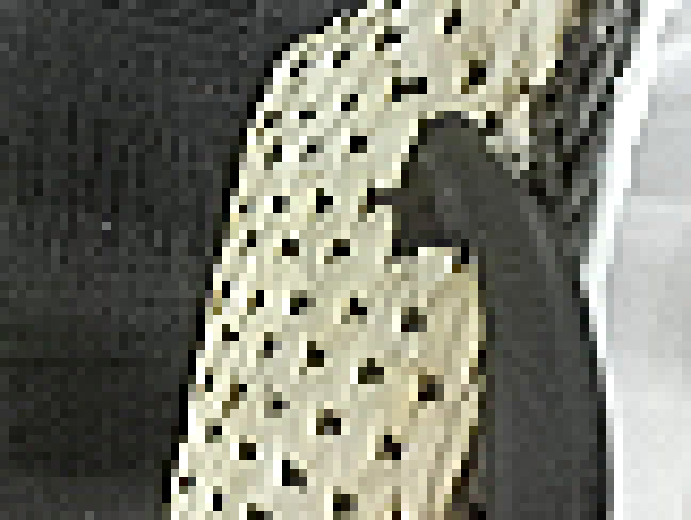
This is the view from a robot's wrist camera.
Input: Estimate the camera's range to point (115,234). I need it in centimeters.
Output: Point (115,234) sits about 51.3 centimeters away.
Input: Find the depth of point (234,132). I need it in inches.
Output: 22.4 inches.
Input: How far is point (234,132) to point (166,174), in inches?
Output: Estimated: 2.6 inches.
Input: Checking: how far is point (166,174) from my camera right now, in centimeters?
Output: The depth is 53.6 centimeters.
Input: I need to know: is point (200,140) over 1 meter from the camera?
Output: Nope
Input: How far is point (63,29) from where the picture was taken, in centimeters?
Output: 48.8 centimeters.
